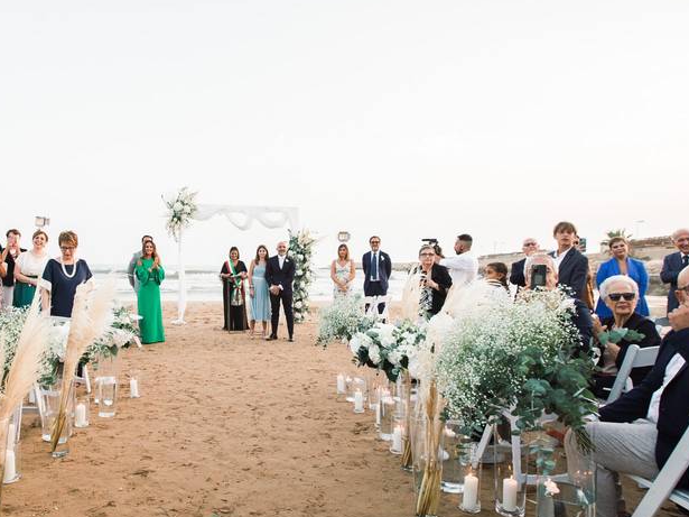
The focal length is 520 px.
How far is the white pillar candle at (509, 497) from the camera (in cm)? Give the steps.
Edge pixels: (511, 476), (510, 513)
Physical size ~ 24.7 cm
Size in the image = sqrt((511 - 510)**2 + (513 - 476)**2) = 37 px
Depth = focal length * physical size / size in the image = 520 * 24.7 / 37 = 347.1 cm
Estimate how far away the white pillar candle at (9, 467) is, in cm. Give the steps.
Edge pixels: (12, 450), (10, 484)
Physical size ~ 25.5 cm
Size in the image = sqrt((12 - 10)**2 + (484 - 450)**2) = 34 px
Depth = focal length * physical size / size in the image = 520 * 25.5 / 34 = 390.0 cm
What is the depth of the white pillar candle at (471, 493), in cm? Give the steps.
Edge pixels: (469, 472), (469, 513)
Physical size ~ 27.0 cm
Size in the image = 513 - 472 = 41 px
Depth = focal length * physical size / size in the image = 520 * 27.0 / 41 = 342.4 cm
